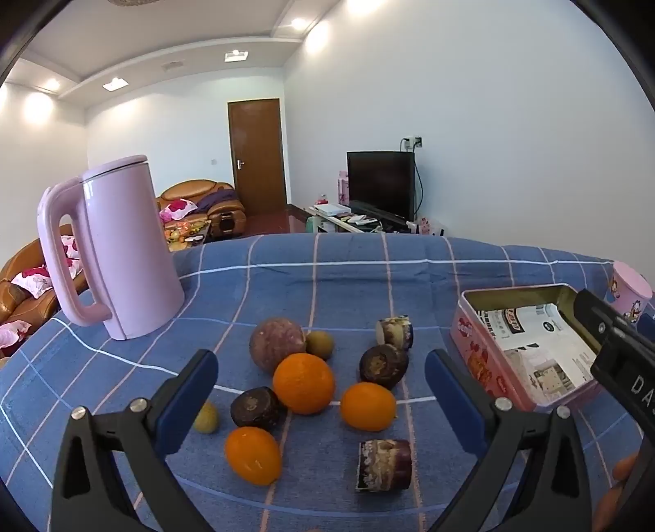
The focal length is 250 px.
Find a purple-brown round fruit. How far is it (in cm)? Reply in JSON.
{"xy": [276, 339], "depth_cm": 19.3}
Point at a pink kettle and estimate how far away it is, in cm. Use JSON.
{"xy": [119, 292], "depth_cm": 22.7}
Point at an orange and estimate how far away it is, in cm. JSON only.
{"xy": [303, 381], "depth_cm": 15.9}
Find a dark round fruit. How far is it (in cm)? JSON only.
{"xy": [258, 407], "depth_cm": 15.3}
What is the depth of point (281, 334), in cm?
19.6
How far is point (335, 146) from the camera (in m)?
2.376
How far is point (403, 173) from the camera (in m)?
1.408
